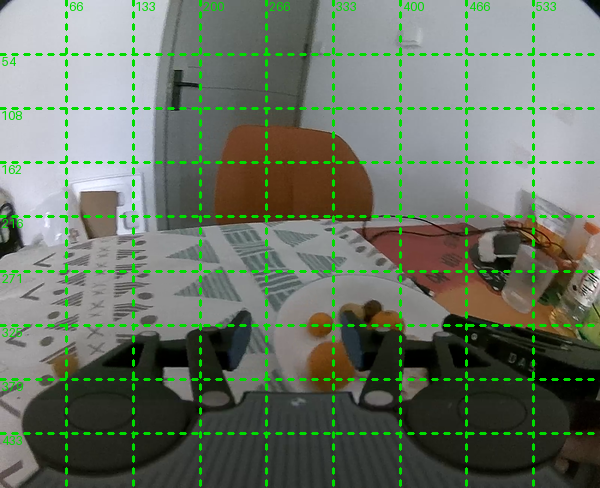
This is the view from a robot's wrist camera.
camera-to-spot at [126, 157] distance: 127.6 cm
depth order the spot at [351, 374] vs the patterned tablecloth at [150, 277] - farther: The patterned tablecloth at [150, 277]
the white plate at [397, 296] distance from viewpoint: 31.3 cm
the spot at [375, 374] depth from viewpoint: 7.1 cm
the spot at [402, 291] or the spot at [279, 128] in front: The spot at [402, 291]
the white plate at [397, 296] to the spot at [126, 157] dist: 154.5 cm
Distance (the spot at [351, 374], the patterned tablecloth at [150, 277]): 26.3 cm
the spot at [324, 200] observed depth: 80.2 cm
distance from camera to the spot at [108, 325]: 23.2 cm
